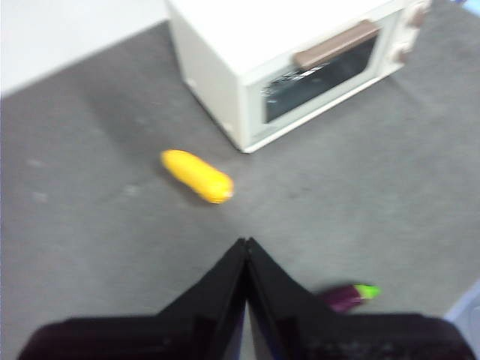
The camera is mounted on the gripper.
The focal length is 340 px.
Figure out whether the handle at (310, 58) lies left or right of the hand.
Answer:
right
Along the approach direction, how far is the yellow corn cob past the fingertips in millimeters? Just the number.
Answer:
379
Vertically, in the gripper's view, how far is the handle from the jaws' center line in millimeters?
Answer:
65 up
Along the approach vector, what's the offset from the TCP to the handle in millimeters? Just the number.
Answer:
353
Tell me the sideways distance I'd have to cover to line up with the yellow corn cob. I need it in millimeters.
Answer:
52 left
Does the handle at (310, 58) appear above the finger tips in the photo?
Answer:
yes
